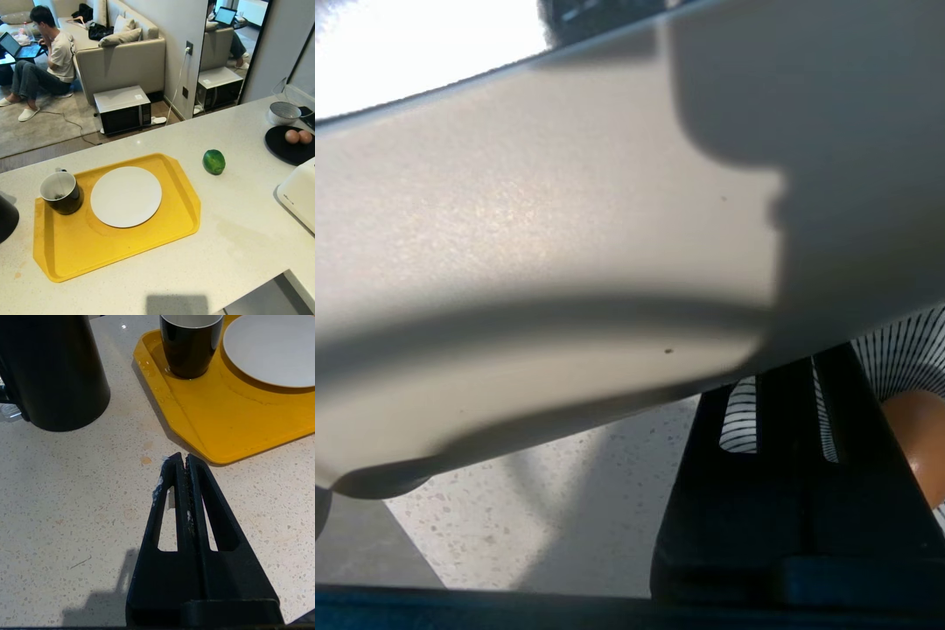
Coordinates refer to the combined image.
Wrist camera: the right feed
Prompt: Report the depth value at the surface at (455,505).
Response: 275 millimetres

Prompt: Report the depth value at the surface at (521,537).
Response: 284 millimetres

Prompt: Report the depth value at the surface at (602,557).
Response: 290 millimetres

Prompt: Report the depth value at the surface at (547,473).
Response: 270 millimetres

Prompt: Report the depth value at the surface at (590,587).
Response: 299 millimetres

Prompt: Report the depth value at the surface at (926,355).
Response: 231 millimetres

